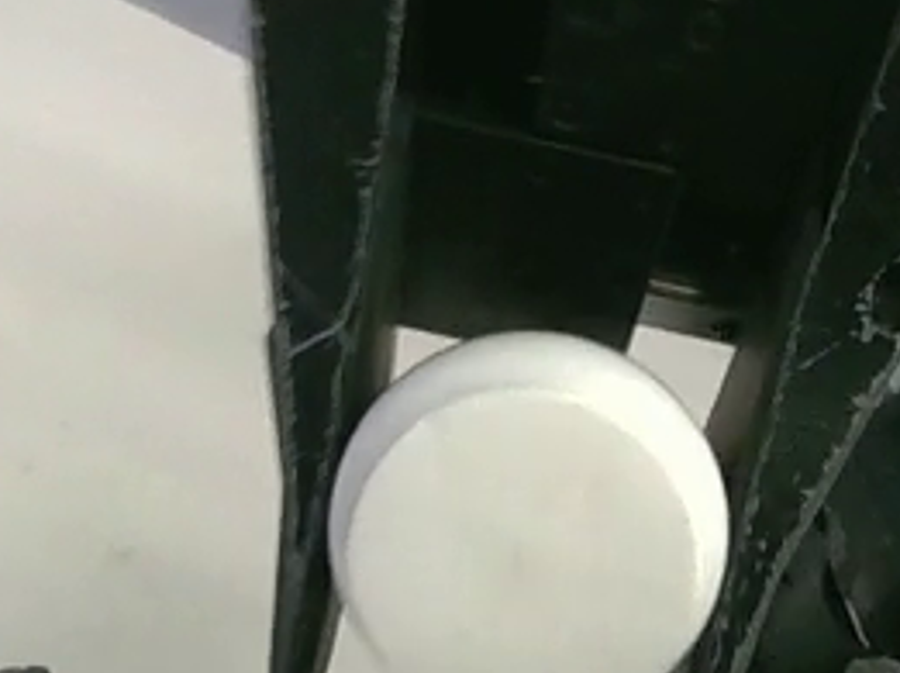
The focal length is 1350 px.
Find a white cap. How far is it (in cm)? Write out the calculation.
Pixel: (525, 502)
Endpoints: (387, 392), (665, 670)
Size in the image = √((665 − 387)² + (670 − 392)²) = 393 px
True size ≈ 4.4 cm
Distance = focal length × true size / size in the image = 1350 × 4.4 / 393 = 15.1 cm
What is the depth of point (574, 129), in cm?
18.4
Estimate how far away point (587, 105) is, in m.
0.18
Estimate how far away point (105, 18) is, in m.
0.68
